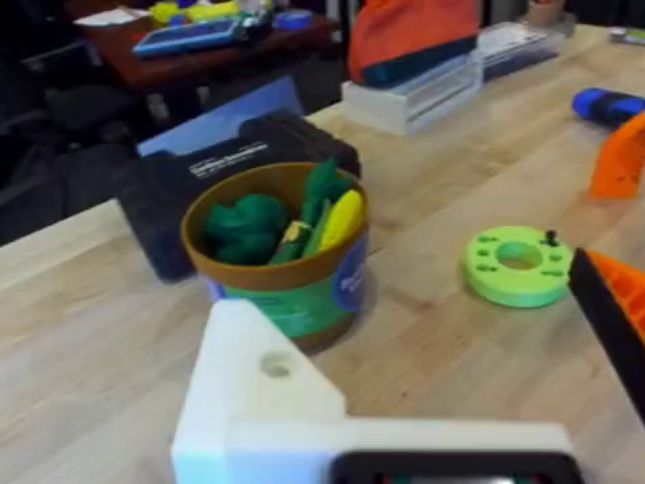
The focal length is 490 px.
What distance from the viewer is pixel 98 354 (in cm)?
40.7

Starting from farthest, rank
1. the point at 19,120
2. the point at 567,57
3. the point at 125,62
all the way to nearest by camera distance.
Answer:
the point at 19,120, the point at 125,62, the point at 567,57

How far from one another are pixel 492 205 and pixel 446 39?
0.296m

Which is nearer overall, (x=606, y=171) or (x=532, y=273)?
(x=532, y=273)

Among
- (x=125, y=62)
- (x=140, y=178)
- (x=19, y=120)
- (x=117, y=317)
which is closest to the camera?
(x=117, y=317)

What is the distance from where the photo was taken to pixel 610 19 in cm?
138.3

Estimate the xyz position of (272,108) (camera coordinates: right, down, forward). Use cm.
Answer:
(-17.6, -47.1, 174.0)

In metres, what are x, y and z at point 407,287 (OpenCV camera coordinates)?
(0.074, 0.039, 0.419)

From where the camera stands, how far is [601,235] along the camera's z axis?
0.437m

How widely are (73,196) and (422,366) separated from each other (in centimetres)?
130.0

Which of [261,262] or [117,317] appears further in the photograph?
[117,317]

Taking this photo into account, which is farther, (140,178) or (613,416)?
(140,178)

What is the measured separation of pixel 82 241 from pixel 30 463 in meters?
0.268

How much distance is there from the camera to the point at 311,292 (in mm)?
328

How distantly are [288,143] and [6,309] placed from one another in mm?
318

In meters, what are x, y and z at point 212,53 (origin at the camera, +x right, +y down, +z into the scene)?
(-0.325, -0.562, 1.481)

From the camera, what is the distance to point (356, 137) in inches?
26.00

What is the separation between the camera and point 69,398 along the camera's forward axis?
0.376 metres

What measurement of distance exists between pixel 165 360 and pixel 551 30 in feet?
2.575

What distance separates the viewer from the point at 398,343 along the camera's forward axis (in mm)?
371

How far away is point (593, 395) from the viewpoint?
0.313m

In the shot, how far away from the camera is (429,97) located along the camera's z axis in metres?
0.660

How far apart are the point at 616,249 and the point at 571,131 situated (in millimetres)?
234
